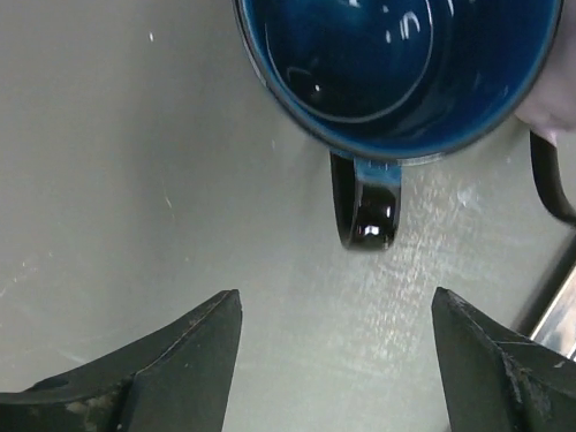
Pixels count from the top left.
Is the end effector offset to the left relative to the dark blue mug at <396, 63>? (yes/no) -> yes
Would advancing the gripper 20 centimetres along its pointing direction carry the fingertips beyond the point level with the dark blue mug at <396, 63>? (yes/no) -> yes
